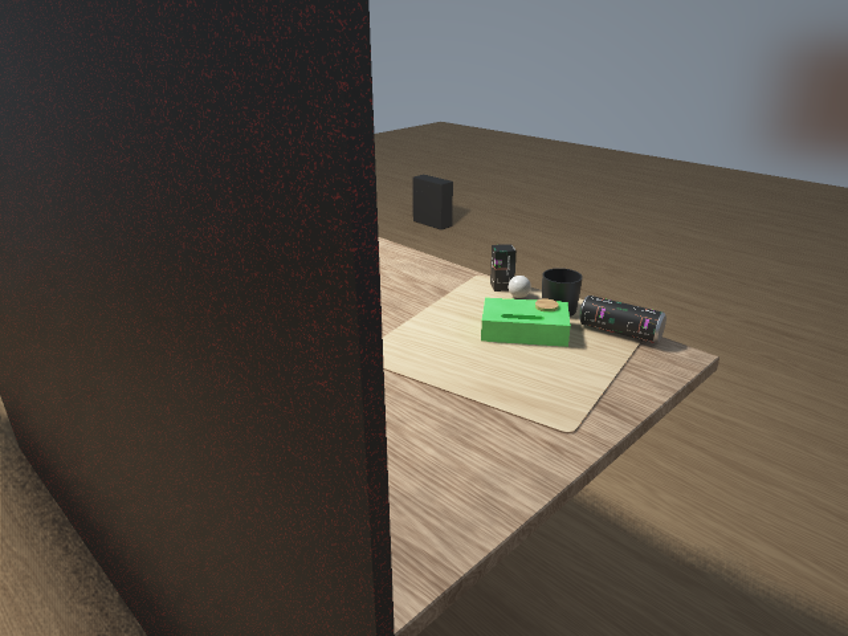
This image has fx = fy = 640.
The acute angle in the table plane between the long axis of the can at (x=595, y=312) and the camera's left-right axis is 33 degrees.
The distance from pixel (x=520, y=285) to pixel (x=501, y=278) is 55 mm.
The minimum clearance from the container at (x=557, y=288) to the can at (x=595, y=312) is 21 mm.
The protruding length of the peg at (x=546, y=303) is 7 mm.
